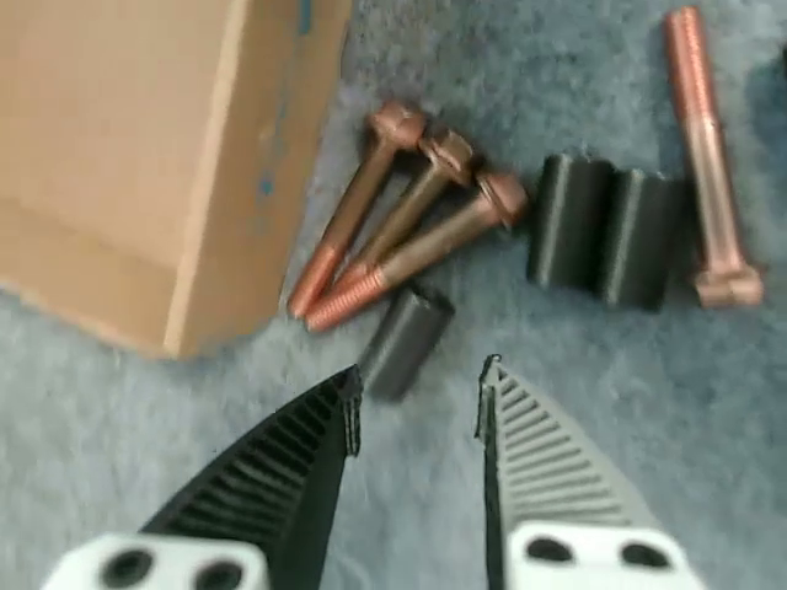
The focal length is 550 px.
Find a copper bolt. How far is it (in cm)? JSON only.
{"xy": [397, 125], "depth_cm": 15.6}
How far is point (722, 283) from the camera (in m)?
0.136
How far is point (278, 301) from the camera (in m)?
0.193
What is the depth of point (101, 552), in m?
0.071
